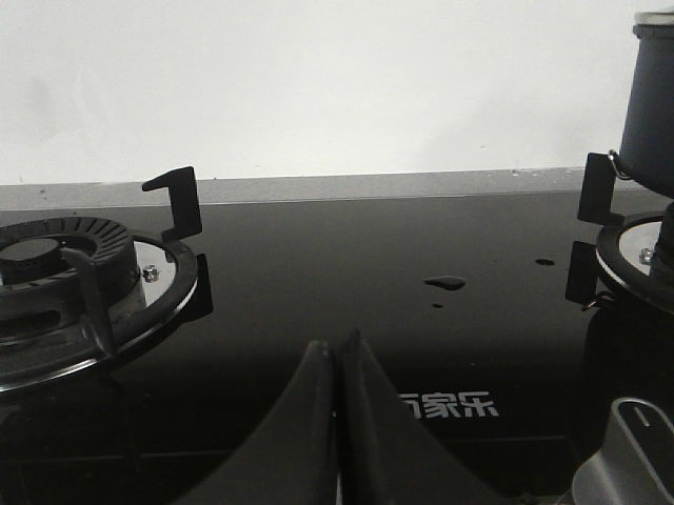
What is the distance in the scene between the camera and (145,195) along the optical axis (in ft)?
1.680

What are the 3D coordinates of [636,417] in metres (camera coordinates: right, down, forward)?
(0.120, 0.075, 0.209)

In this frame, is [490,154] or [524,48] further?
[490,154]

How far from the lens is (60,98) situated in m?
0.520

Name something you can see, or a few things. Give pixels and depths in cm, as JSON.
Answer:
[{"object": "control knob", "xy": [632, 463], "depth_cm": 19.0}]

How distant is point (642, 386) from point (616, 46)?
0.418 metres

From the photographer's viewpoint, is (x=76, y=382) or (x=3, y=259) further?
(x=3, y=259)

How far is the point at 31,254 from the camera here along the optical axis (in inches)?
11.20

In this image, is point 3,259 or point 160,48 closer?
point 3,259

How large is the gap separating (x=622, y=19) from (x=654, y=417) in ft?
1.471

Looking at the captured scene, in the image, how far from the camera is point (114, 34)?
498 millimetres

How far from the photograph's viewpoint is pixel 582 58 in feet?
1.740

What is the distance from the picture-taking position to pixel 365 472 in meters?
0.067

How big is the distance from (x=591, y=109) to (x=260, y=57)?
0.349 m

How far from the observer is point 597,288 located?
1.019 ft

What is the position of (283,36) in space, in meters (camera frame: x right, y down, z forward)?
(-0.053, -0.189, 0.507)

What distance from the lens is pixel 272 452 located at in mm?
67

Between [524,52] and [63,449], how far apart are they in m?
0.510
